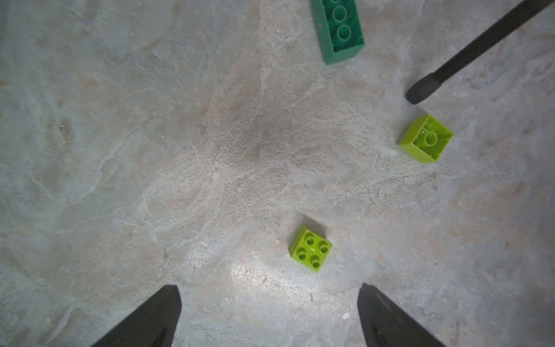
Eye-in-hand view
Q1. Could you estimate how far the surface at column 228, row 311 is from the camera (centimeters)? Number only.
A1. 21

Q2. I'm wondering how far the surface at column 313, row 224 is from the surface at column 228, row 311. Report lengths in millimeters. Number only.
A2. 124

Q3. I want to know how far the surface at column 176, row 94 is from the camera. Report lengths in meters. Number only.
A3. 0.19

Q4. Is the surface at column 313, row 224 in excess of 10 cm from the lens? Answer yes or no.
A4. Yes.

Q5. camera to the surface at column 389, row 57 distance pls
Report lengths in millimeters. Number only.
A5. 194

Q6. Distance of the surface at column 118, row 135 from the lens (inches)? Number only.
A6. 7

